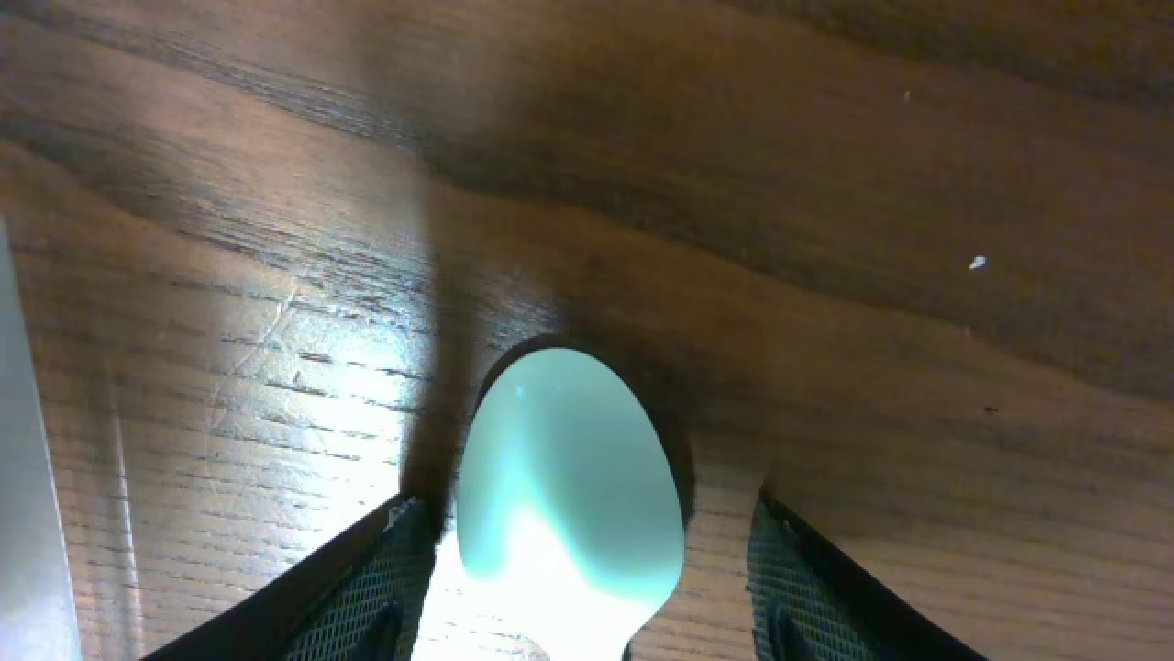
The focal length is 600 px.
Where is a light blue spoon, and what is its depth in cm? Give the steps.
Position in the image: (569, 505)
Edges: (457, 504), (679, 504)
Apparent size = 679 - 457 = 222 px
Actual size: about 3.3 cm
Distance from the camera = focal length * actual size / apparent size = 600 * 3.3 / 222 = 8.9 cm
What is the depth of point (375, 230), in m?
0.08
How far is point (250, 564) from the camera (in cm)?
10.1
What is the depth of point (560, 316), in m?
0.08
